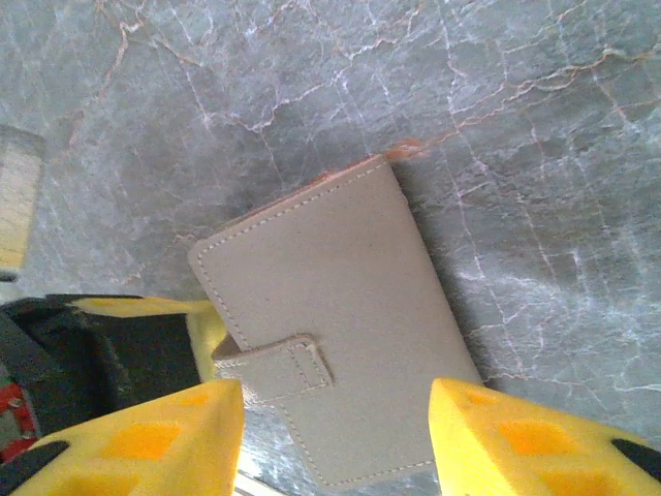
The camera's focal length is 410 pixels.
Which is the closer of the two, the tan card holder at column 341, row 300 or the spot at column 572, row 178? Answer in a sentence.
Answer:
The spot at column 572, row 178 is nearer the lens.
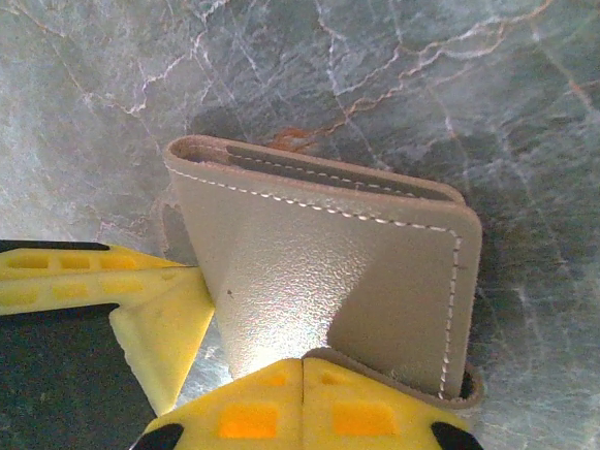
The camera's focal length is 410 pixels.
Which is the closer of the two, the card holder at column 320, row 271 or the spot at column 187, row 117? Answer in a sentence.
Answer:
The card holder at column 320, row 271 is nearer the lens.
